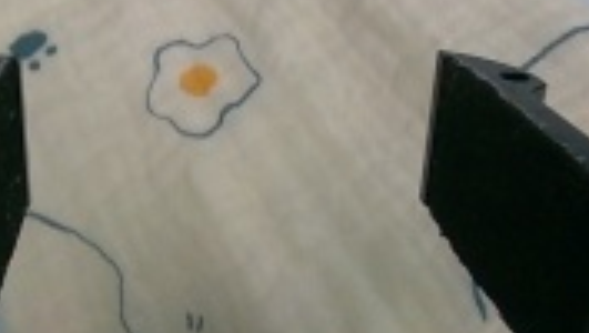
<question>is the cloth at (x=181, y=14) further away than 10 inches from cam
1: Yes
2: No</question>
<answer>2</answer>
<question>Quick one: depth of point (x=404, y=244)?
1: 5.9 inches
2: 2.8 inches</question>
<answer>1</answer>
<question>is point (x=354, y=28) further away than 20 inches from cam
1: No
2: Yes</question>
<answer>1</answer>
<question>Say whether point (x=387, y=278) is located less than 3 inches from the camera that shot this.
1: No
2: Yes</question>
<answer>1</answer>
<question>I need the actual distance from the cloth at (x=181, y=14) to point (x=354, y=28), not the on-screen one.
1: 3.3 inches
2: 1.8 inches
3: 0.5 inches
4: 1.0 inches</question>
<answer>2</answer>
